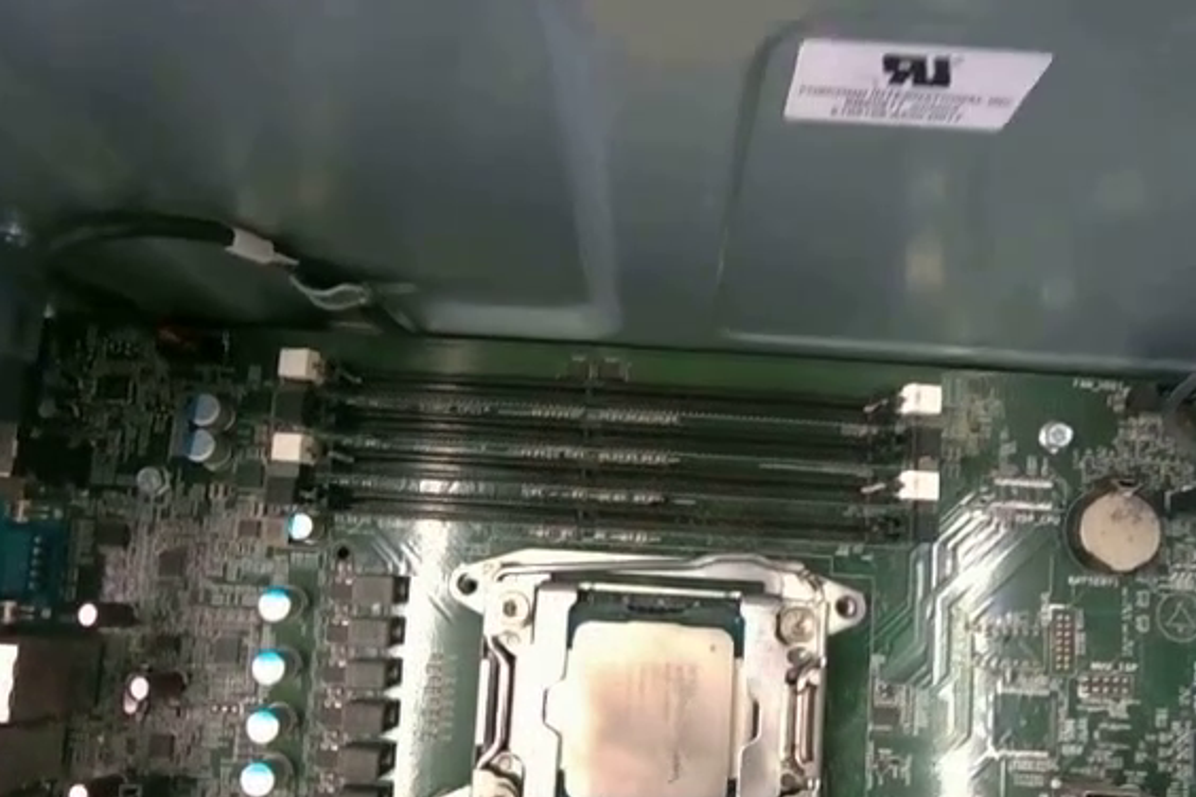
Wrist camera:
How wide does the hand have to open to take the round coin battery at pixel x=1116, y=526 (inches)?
Roughly 0.9 in

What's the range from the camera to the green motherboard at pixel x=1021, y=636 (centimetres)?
Roughly 20.9 cm

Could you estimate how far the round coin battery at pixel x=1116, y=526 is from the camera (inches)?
Roughly 8.1 in

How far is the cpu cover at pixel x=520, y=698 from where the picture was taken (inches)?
Roughly 7.9 in

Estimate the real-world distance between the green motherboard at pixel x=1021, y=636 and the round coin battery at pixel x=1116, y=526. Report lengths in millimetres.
Roughly 36 mm

